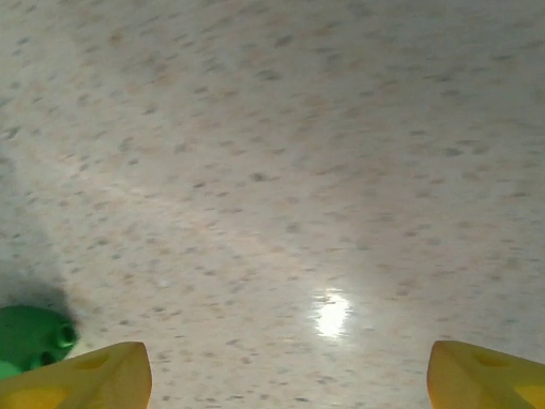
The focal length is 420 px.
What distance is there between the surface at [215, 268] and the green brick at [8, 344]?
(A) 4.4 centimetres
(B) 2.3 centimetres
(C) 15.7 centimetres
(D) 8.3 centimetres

D

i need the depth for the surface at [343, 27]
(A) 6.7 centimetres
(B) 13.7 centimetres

B

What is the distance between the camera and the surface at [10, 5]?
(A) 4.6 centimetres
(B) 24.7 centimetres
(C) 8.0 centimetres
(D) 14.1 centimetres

D

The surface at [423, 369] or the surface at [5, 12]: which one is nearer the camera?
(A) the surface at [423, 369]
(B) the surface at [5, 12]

B

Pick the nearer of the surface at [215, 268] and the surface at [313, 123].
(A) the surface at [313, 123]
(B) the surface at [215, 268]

A

